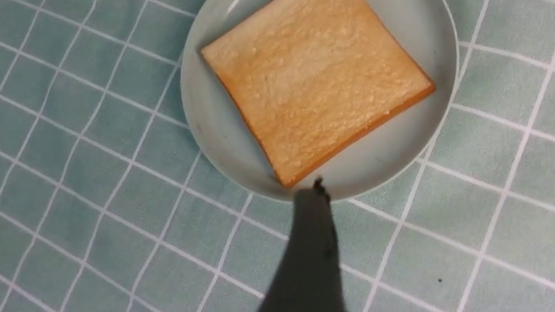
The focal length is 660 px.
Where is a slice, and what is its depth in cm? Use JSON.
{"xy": [320, 75], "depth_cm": 42.4}
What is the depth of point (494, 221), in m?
0.388
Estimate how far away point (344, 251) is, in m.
0.414
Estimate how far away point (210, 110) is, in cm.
46.8
